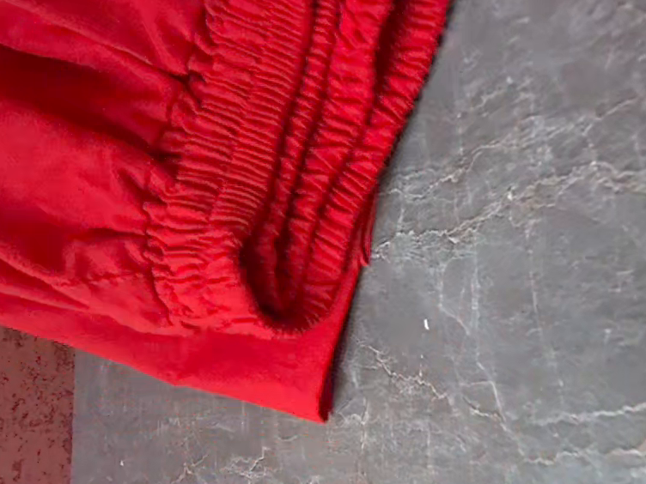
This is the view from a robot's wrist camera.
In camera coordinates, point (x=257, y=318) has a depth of 22 cm.
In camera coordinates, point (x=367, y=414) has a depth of 23 cm.
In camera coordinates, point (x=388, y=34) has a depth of 21 cm.
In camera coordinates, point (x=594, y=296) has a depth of 14 cm.
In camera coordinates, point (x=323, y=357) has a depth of 24 cm.
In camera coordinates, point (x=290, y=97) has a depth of 22 cm.
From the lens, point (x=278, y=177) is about 22 cm away.
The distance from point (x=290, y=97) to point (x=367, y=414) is 11 cm.
